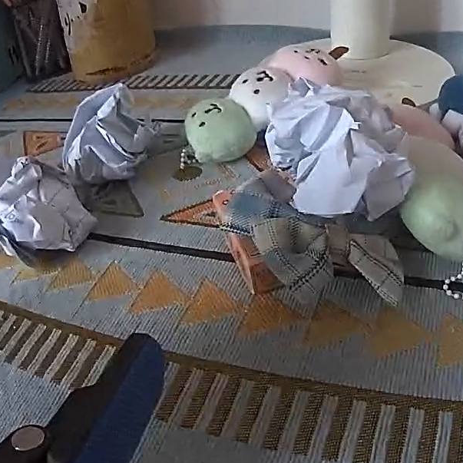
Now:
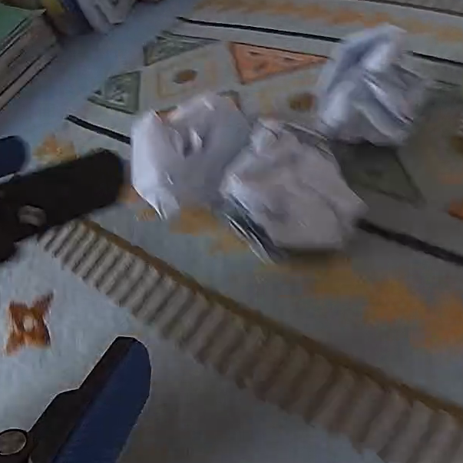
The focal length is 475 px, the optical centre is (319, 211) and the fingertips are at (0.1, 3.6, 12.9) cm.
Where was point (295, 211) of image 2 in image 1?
[35, 219]
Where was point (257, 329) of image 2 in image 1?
[11, 317]
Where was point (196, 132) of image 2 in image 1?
out of view
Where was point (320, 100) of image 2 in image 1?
[66, 148]
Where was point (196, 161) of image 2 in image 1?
out of view
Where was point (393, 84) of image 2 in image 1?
[120, 130]
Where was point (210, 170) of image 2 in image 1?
out of view
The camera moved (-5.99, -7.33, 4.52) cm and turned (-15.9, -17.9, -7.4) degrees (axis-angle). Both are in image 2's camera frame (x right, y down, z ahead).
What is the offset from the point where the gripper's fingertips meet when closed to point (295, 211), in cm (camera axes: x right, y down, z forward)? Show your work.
Same point in image 1: (35, 219)
Lens distortion: significant, but it mostly cancels in the depth
Without the rotation = (35, 219) rotated by (15.9, 17.9, 7.4) degrees = (212, 66)
Parallax in y = 66 − 211 = -145 px
Pixels from centre = 66 − 211 = -145 px
Depth = (focal length × move down − pixels from centre × move ahead) / parallax = (475 × (-7.33) − (-145) × 4.52) / (-145) = (-3481.75 − (-655.4)) / (-145) = -2826.35 / (-145) = 19.5 cm
Right of the camera = (x − centre x) × depth / focal length = (295 − 319) × 19.5 / 475 = -1.0 cm
Down from the camera = (y − centre y) × depth / focal length = (211 − 211) × 19.5 / 475 = 0.0 cm
Offset = (right, down, depth) − fingertips = (-1.0, 0.0, 19.5) − (0.1, 3.6, 12.9) = (-1.1, -3.6, 6.6) cm
Is that point where the fingertips would close? no
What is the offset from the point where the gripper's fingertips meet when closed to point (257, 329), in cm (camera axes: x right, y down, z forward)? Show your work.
Same point in image 1: (11, 317)
Lens distortion: significant, but it mostly cancels in the depth
Without the rotation = (11, 317) rotated by (15.9, 17.9, 7.4) degrees = (192, 152)
Parallax in y = 152 − 329 = -177 px
Pixels from centre = 152 − 211 = -59 px
Depth = (focal length × move down − pixels from centre × move ahead) / parallax = (475 × (-7.33) − (-59) × 4.52) / (-177) = (-3481.75 − (-266.68)) / (-177) = -3215.07 / (-177) = 18.2 cm
Right of the camera = (x − centre x) × depth / focal length = (257 − 319) × 18.2 / 475 = -2.4 cm
Down from the camera = (y − centre y) × depth / focal length = (329 − 211) × 18.2 / 475 = 4.5 cm
Offset = (right, down, depth) − fingertips = (-2.4, 4.5, 18.2) − (0.1, 3.6, 12.9) = (-2.5, 0.9, 5.3) cm
Is that point where the fingertips would close? no
